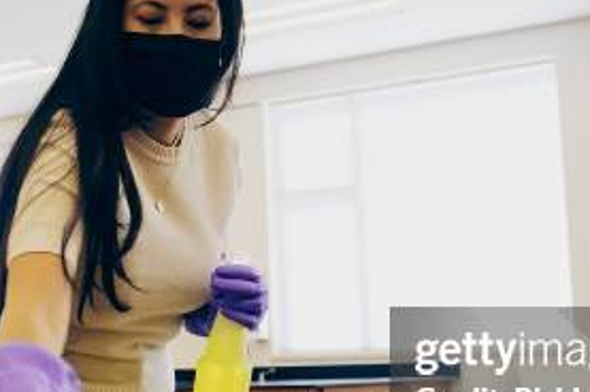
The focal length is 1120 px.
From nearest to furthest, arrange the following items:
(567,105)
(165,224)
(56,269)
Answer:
1. (56,269)
2. (165,224)
3. (567,105)

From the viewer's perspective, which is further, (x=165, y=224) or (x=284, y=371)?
(x=284, y=371)

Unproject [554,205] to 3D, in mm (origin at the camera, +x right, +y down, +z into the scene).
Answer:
(1440, 54, 6253)

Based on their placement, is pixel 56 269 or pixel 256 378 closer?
pixel 56 269

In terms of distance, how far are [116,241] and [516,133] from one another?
216 inches

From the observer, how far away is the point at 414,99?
6.74 m

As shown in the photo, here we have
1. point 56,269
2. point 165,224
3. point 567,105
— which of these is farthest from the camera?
point 567,105

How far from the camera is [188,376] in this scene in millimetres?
6794

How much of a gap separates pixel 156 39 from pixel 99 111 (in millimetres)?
108

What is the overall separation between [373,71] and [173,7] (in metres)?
5.57

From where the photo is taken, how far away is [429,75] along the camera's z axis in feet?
21.6

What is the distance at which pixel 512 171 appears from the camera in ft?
21.0

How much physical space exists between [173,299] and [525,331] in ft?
17.2

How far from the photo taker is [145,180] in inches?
49.0

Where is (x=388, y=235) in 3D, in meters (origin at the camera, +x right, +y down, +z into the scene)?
(0.56, 0.24, 6.75)

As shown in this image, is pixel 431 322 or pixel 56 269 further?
pixel 431 322

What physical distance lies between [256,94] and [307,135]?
1.39 ft

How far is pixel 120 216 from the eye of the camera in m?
1.16

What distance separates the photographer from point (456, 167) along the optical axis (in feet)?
21.5

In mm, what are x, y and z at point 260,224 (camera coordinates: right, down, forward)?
(-216, 182, 7081)

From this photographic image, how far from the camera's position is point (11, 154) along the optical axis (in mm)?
1137

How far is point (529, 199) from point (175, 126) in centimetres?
523

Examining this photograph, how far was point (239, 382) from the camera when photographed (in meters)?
1.23
